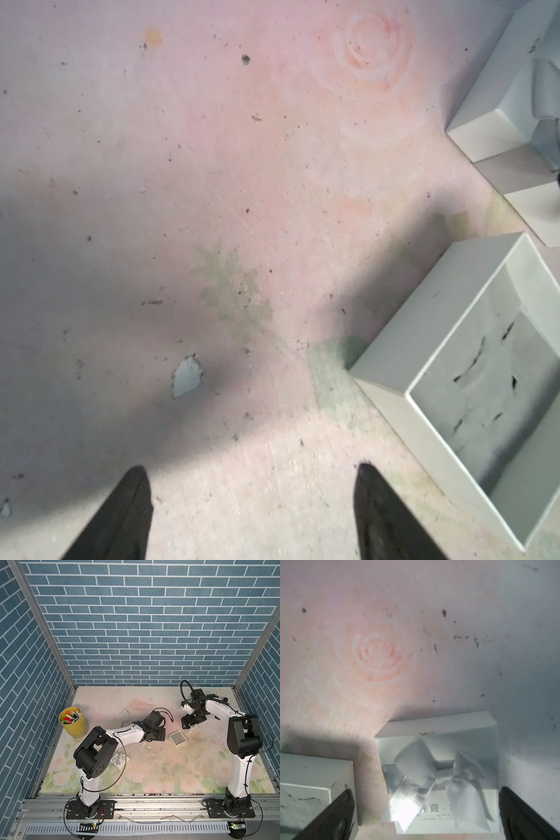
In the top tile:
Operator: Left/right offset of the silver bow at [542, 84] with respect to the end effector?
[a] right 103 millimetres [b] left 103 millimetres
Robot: a
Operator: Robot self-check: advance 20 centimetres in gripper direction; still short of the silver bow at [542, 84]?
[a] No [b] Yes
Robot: a
